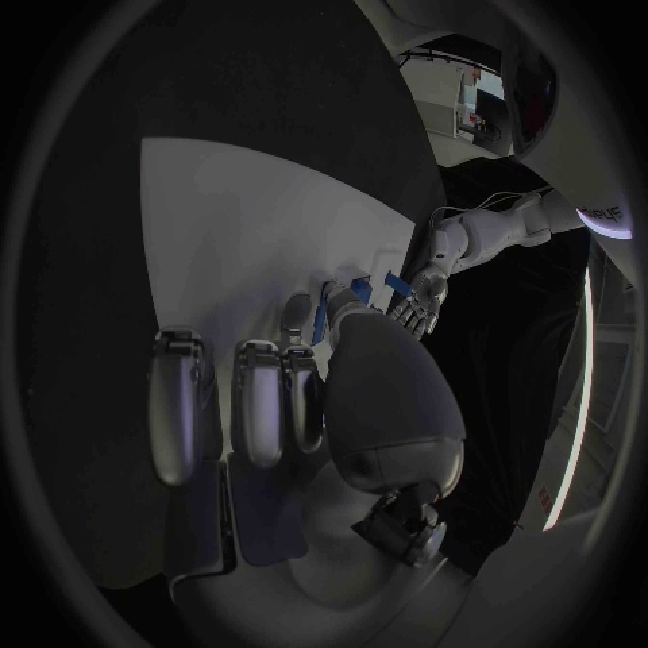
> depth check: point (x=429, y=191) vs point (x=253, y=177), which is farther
Point (x=429, y=191).
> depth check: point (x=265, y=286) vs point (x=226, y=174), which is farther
Point (x=265, y=286).
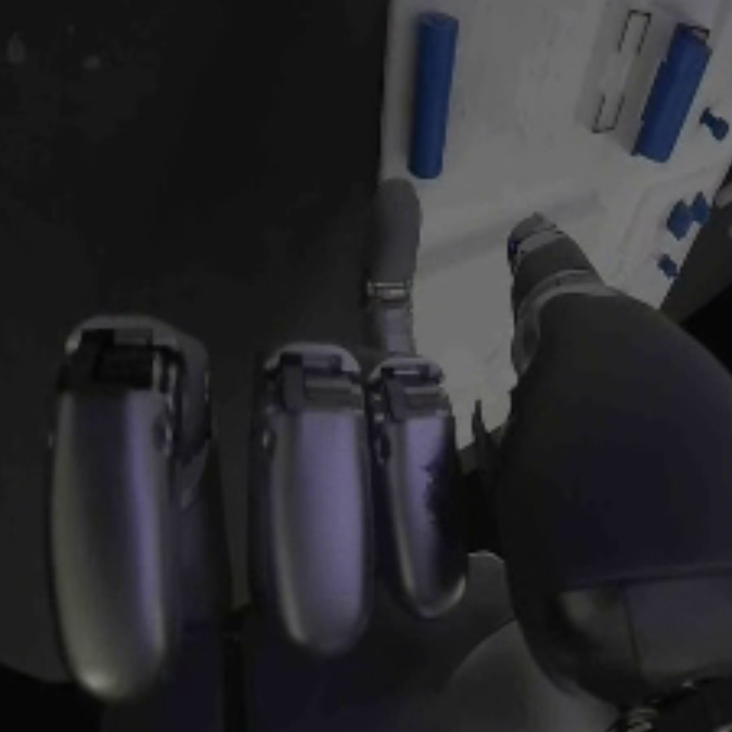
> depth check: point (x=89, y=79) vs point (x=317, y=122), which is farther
Point (x=317, y=122).
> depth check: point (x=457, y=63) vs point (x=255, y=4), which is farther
Point (x=457, y=63).
